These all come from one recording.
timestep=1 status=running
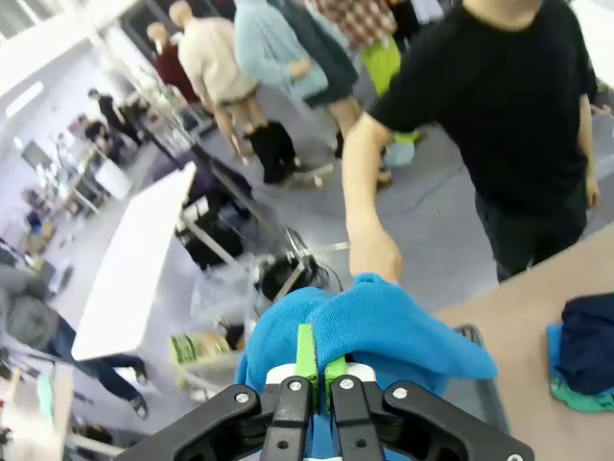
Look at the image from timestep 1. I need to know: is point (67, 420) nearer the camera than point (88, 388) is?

Yes

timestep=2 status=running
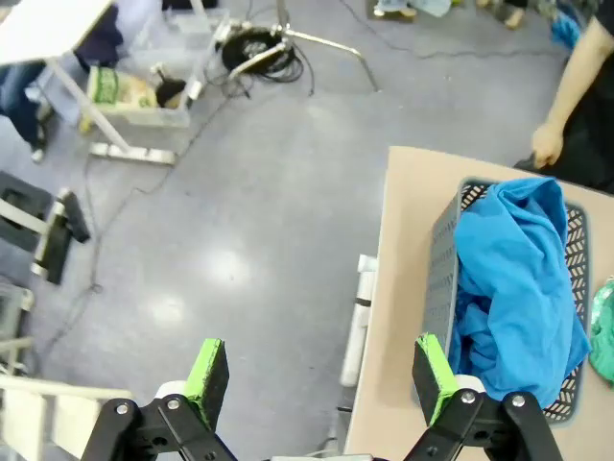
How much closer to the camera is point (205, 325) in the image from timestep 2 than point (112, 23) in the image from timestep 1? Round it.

353 cm

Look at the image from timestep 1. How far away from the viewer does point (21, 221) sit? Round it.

About 445 cm

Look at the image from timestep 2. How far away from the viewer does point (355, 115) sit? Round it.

About 155 cm

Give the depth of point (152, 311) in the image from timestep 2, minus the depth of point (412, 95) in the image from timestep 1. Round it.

75 cm

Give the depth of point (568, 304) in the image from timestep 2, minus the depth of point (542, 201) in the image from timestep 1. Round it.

-39 cm

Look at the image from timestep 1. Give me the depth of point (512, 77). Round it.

About 51 cm

